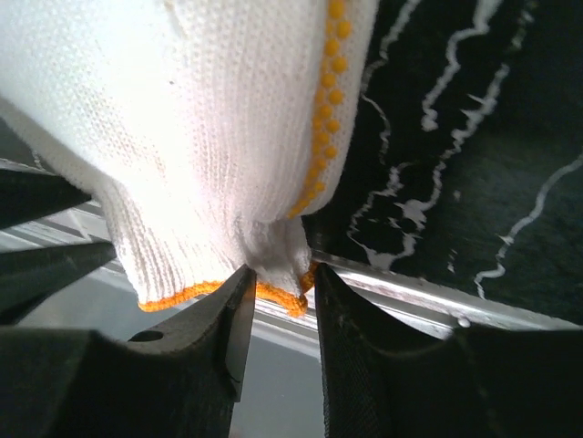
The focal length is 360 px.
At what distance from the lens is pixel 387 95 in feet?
0.295

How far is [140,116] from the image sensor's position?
0.103m

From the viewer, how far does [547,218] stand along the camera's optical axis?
0.323ft

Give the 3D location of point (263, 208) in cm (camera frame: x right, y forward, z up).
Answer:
(-0.9, 11.0, 0.4)

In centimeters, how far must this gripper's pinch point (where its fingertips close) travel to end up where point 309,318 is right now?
5.0

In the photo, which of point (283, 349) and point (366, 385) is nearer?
point (366, 385)

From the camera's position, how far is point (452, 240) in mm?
116

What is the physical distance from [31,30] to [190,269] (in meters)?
0.091

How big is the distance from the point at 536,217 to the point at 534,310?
45 mm

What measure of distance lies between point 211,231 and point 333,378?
0.219 ft

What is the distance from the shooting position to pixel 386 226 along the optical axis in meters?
0.122

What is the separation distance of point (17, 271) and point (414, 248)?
0.424 feet

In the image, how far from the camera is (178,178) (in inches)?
4.48

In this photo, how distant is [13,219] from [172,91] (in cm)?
9.3

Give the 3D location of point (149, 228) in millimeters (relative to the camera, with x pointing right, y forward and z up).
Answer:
(-54, 135, -2)

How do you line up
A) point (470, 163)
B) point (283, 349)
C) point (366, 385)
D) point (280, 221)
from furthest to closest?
point (283, 349)
point (280, 221)
point (470, 163)
point (366, 385)

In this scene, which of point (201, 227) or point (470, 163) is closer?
point (470, 163)

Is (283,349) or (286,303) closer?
(286,303)

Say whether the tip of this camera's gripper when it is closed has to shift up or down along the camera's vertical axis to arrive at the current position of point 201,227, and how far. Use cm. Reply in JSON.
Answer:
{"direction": "up", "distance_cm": 1.8}

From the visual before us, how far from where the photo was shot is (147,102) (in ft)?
0.323

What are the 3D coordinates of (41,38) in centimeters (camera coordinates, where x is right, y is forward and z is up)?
(-6.7, 9.4, 4.9)

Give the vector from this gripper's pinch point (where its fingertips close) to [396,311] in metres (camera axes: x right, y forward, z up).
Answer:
(0.048, 0.007, -0.019)

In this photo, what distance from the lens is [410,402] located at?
4.1cm

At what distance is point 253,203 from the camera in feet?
0.360

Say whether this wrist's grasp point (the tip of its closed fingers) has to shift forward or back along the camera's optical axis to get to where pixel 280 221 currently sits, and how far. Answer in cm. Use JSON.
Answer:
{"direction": "back", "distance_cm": 2.9}

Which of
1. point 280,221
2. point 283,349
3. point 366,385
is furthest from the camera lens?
point 283,349
